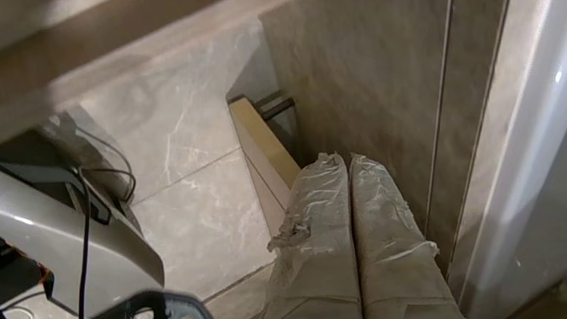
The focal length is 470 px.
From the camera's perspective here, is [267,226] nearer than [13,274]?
No

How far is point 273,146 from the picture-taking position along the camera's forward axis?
0.878m

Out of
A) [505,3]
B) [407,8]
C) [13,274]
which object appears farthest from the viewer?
[13,274]

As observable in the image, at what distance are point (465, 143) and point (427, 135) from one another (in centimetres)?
7.0

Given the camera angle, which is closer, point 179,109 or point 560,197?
point 560,197

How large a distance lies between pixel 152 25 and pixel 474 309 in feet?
2.280

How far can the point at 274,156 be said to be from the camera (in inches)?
33.96

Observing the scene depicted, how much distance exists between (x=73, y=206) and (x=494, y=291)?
0.697m

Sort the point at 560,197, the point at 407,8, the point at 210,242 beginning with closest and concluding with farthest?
the point at 407,8 < the point at 560,197 < the point at 210,242

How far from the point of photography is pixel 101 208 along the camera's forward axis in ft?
2.471

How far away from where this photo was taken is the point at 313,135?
0.977 metres

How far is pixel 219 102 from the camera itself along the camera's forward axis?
976 mm

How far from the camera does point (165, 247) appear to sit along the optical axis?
1.171 m

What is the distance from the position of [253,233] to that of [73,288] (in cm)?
59.7

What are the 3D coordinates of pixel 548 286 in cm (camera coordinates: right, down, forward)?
(59.5, 28.3, 98.6)

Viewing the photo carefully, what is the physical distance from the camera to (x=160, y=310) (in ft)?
1.080

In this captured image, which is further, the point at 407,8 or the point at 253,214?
the point at 253,214

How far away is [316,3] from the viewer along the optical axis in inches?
24.85

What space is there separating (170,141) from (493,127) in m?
0.703

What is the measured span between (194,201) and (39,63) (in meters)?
0.779

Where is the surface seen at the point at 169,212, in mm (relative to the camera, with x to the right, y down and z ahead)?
(-268, 126, 1103)

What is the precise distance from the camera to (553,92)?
387mm

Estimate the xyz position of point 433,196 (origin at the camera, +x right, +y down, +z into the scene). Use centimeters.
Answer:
(19.4, 4.9, 58.8)
